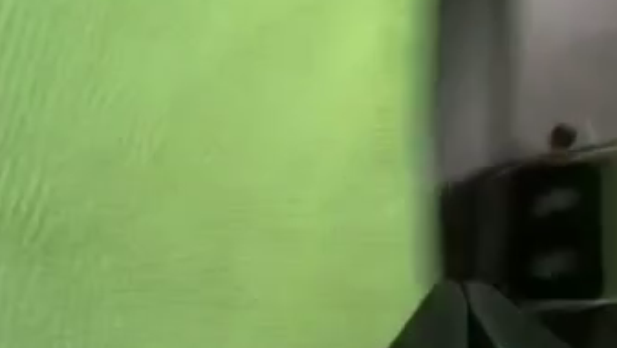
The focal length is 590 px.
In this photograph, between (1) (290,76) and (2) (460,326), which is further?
(1) (290,76)

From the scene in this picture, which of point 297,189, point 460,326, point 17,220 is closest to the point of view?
point 460,326

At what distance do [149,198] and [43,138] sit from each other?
21 mm

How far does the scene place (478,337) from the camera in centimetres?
8.0

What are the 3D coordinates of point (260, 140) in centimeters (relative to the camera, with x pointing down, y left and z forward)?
(-0.7, 1.0, 13.8)

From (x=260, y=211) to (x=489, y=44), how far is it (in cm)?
11.0

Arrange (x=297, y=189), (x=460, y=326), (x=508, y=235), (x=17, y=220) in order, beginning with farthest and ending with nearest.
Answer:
1. (x=508, y=235)
2. (x=297, y=189)
3. (x=17, y=220)
4. (x=460, y=326)

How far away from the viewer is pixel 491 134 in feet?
0.627

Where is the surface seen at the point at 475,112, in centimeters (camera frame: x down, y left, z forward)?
(-2.0, -5.4, 18.8)

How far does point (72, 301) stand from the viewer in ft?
0.372

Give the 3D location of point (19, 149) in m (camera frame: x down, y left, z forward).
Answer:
(-0.004, 0.051, 0.117)

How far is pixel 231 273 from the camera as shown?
0.127 metres

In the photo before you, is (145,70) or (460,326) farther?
(145,70)

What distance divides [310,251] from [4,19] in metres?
0.073

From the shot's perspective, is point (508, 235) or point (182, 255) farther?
point (508, 235)

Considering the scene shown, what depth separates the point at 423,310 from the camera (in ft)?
0.291

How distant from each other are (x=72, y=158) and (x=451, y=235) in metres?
0.102

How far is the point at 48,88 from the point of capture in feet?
0.400

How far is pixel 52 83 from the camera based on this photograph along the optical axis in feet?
0.401

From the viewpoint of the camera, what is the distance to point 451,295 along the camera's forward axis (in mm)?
95

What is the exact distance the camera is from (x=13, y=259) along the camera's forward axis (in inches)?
4.40

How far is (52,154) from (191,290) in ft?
0.118
